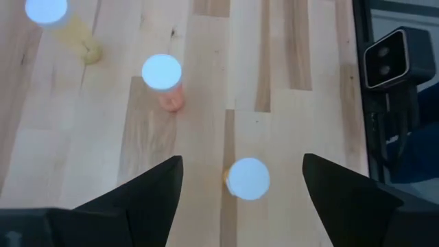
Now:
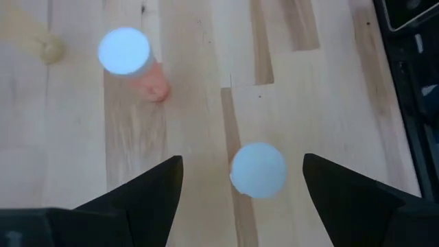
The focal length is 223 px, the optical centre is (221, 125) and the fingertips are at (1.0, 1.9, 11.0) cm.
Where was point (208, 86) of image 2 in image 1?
[215, 106]
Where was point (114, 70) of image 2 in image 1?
[152, 85]
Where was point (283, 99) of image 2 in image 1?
[276, 126]
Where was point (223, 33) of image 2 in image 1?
[234, 64]
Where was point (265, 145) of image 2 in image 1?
[257, 160]
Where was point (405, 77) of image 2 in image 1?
[374, 125]
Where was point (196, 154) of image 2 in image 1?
[197, 162]
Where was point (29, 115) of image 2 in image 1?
[61, 104]
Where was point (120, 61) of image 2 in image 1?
[158, 79]
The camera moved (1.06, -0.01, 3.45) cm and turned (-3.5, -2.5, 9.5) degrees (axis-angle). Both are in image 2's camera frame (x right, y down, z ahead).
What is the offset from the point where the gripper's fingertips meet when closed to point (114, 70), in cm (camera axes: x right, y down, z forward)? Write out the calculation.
Match in image 1: (152, 85)
Lens distortion: small
Corrected for the turn = (152, 85) rotated by (3.5, 2.5, -9.5) degrees = (155, 83)
Shift in x = 155 - 114 = 41 px
Pixels from centre = 155 - 221 = -66 px
Depth = (focal length * move right - pixels from centre * move ahead) / shift = (223 * 1.06 - (-66) * 3.45) / 41 = (236.38 - (-227.7)) / 41 = 464.08 / 41 = 11.3 cm
Right of the camera = (x - centre x) * depth / focal length = (114 - 221) * 11.3 / 223 = -5.4 cm
Down from the camera = (y - centre y) * depth / focal length = (70 - 125) * 11.3 / 223 = -2.8 cm
From the fingertips = (right, down, depth) - fingertips = (-5.4, -2.8, 11.3) - (1.0, 1.9, 11.0) = (-6.4, -4.7, 0.3) cm
Would the fingertips close on that exact spot? no
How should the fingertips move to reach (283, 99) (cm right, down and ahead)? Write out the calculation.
Match in image 1: (276, 126)
Lens distortion: small
Corrected for the turn = (276, 126) rotated by (3.5, 2.5, -9.5) degrees = (285, 102)
Shift in y = 102 - 99 = 3 px, too small to triangulate
Depth by eye: about 17.8 cm
Right of the camera = (x - centre x) * depth / focal length = (283 - 221) * 17.8 / 223 = 4.9 cm
Down from the camera = (y - centre y) * depth / focal length = (99 - 125) * 17.8 / 223 = -2.1 cm
From the fingertips = (right, down, depth) - fingertips = (4.9, -2.1, 17.8) - (1.0, 1.9, 11.0) = (3.9, -4.0, 6.8) cm
Would the fingertips close on that exact spot? no
